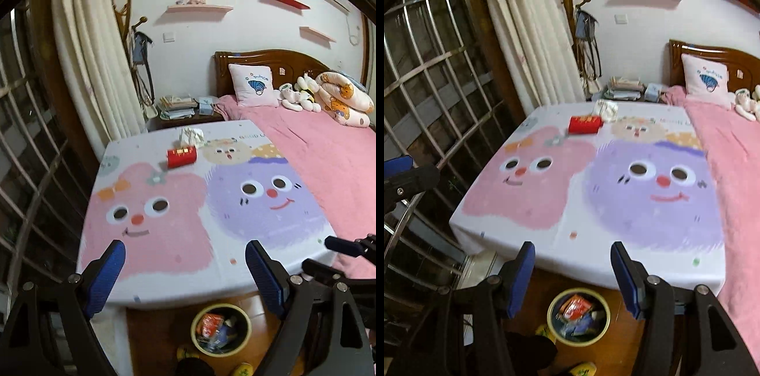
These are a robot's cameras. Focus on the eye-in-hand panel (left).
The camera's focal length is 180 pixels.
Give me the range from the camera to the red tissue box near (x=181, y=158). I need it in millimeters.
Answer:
about 536 millimeters
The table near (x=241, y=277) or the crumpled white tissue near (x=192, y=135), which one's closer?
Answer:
the table
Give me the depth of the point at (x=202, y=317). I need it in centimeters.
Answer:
about 62.5 centimeters
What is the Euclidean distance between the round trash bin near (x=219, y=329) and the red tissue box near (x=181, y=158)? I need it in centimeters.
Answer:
about 74.9 centimeters
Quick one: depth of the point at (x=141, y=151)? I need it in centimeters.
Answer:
about 64.6 centimeters
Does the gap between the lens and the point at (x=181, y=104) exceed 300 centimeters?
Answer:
no
